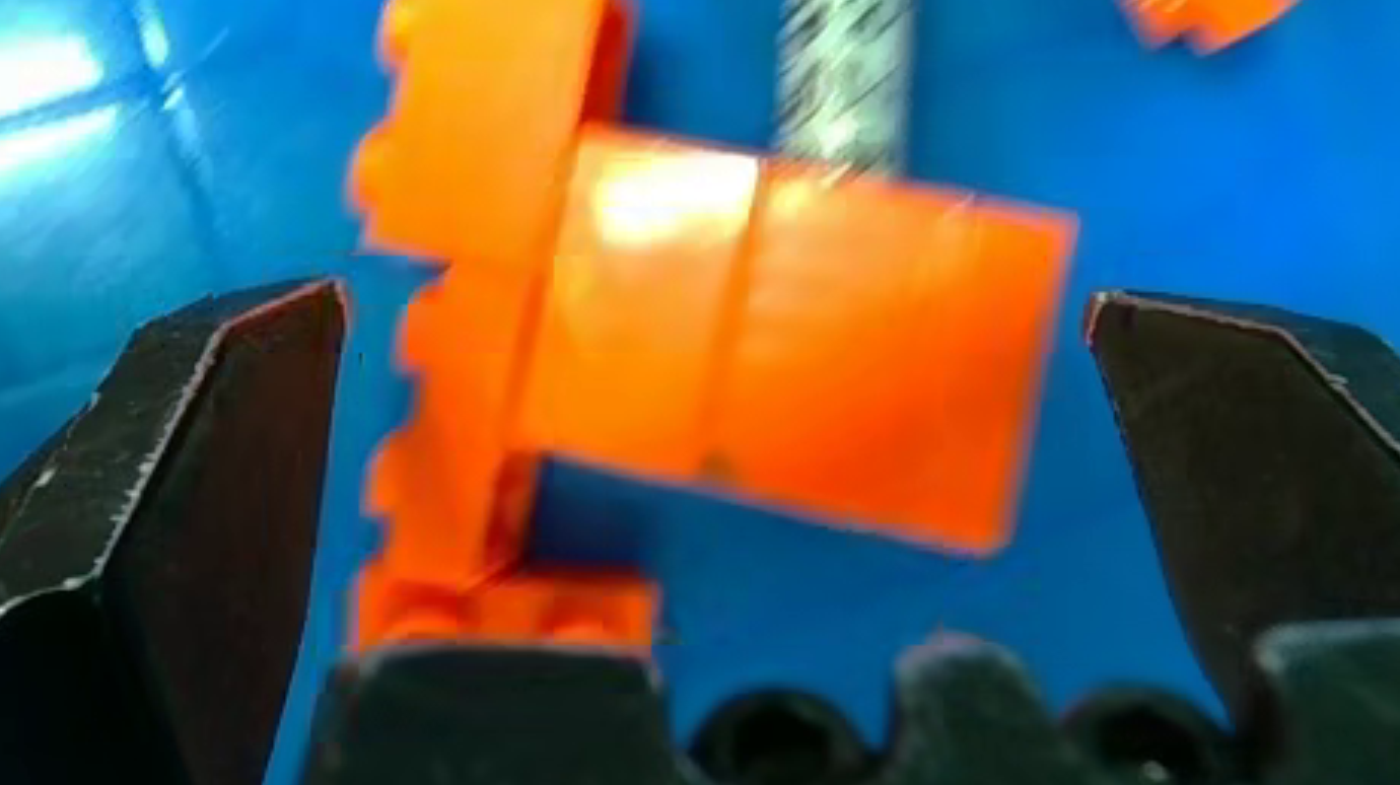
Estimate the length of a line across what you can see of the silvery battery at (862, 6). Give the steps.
True size ≈ 1.4 cm
Edge pixels: (786, 2), (910, 9)
Size in pixels = √((910 − 786)² + (9 − 2)²) = 124 px
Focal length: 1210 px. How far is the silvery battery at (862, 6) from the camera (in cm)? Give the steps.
Depth = focal length × true size ÷ size in pixels = 1210 × 1.4 ÷ 124 = 13.7 cm
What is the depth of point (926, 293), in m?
0.108
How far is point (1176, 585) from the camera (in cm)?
9.3
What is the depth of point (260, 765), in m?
0.075
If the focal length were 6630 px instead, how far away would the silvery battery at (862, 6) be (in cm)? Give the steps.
Depth = focal length × true size ÷ size in pixels = 6630 × 1.4 ÷ 124 = 74.9 cm
